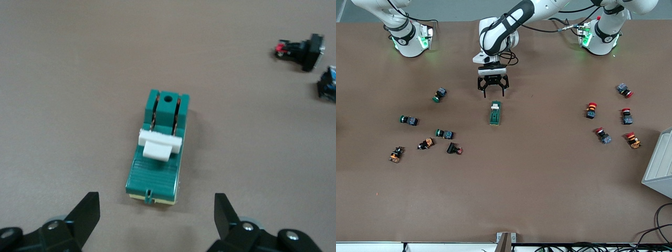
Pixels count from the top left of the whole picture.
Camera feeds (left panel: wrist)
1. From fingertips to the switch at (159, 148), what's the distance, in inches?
2 in
